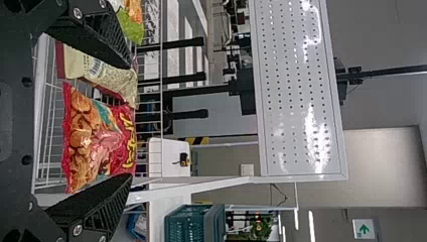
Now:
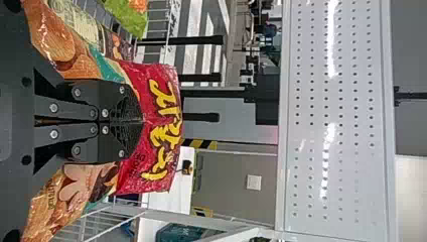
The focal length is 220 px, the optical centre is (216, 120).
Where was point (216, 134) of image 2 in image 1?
[206, 129]
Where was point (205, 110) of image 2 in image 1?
[194, 107]
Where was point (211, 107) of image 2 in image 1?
[199, 104]
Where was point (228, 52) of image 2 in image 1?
[209, 53]
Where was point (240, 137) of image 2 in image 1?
[229, 130]
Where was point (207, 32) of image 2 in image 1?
[187, 35]
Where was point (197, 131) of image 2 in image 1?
[189, 129]
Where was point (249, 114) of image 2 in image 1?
[235, 106]
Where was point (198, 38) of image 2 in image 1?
[179, 42]
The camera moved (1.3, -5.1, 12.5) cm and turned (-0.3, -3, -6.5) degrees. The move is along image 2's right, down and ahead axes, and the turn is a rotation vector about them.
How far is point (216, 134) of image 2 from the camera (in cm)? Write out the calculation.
In image 1: (206, 129)
Lens distortion: small
Without the rotation = (206, 129) rotated by (0.3, 3, 6.5) degrees = (217, 127)
Disparity in y = 127 - 134 = -7 px, too small to triangulate
Depth ~ 210.7 cm
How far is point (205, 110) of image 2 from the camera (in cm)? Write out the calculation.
In image 1: (194, 107)
Lens distortion: small
Without the rotation = (194, 107) rotated by (0.3, 3, 6.5) degrees = (207, 104)
Disparity in y = 104 - 110 = -6 px, too small to triangulate
Depth ~ 214.3 cm
